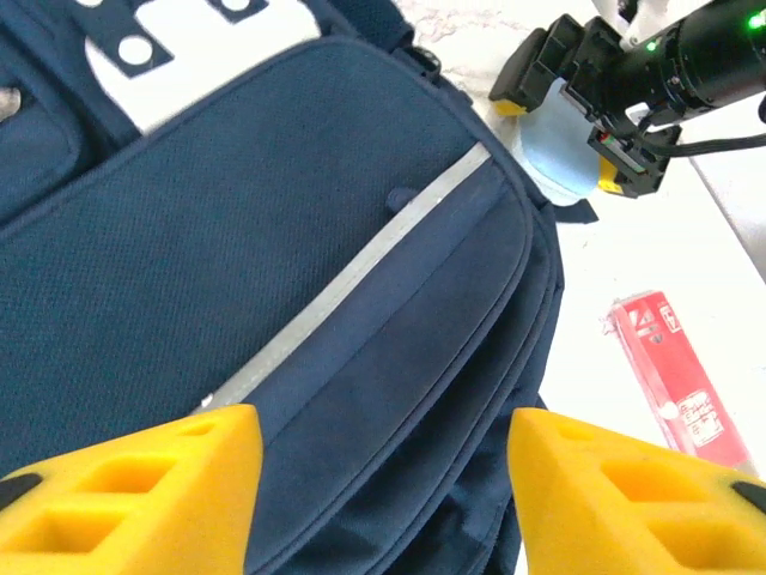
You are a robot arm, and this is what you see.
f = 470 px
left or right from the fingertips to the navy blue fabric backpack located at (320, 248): left
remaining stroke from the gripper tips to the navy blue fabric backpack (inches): 4.3
